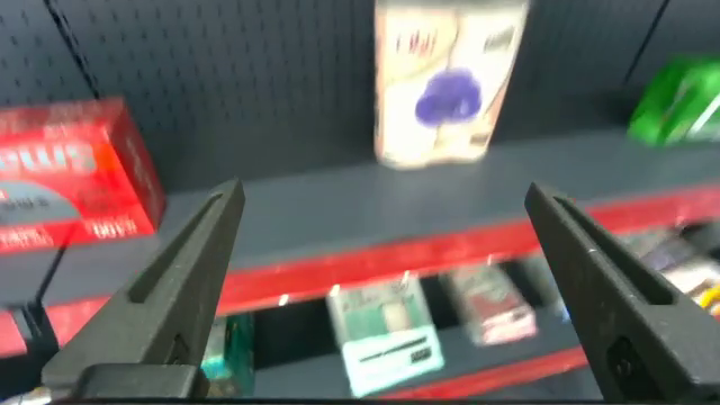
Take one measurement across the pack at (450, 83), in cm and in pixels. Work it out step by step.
True size ≈ 14.9 cm
Endpoints: (377, 83), (507, 84)
Size in the image = √((507 − 377)² + (84 − 83)²) = 130 px
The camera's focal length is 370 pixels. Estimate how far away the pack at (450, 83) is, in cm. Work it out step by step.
Depth = focal length × true size / size in the image = 370 × 14.9 / 130 = 42.4 cm
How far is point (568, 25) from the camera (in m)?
0.607
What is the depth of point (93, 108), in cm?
35.0
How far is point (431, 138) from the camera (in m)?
0.452
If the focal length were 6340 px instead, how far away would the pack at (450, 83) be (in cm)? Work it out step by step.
Depth = focal length × true size / size in the image = 6340 × 14.9 / 130 = 726.7 cm
